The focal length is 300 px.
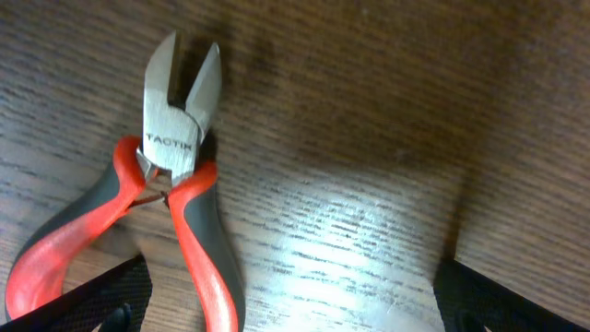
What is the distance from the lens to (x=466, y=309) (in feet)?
0.260

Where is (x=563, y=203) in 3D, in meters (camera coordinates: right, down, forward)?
(0.078, 0.011, 0.085)

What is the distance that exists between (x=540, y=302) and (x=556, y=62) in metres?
0.082

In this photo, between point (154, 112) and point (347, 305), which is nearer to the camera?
point (154, 112)

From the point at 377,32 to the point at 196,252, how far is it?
70 millimetres

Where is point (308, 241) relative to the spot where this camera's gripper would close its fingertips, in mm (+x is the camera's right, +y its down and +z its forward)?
(5, -12, -3)

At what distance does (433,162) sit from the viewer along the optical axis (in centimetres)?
8.0

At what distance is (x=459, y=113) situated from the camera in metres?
0.074

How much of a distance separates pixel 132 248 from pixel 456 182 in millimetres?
99

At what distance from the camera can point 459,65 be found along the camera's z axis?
0.228ft

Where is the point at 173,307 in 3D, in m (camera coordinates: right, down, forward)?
(-0.042, 0.050, 0.105)

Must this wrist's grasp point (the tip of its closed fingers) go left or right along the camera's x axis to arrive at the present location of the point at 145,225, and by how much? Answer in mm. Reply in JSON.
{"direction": "left", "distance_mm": 44}

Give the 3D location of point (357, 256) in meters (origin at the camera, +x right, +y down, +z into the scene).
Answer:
(0.020, 0.029, 0.094)

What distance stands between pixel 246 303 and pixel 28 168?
3.04 inches

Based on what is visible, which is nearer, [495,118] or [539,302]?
[495,118]

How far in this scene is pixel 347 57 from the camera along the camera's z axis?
0.069 meters

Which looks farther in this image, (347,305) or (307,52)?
(347,305)

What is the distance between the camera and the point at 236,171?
81mm

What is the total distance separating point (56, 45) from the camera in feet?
0.224

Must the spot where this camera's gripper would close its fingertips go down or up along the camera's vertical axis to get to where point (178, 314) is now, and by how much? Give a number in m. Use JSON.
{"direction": "down", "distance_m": 0.019}

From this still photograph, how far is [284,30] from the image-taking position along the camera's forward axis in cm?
6.7

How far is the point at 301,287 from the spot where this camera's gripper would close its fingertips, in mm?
8

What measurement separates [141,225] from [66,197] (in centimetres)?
2.2

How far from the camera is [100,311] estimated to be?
0.071 metres

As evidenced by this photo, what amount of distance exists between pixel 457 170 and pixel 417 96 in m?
0.025
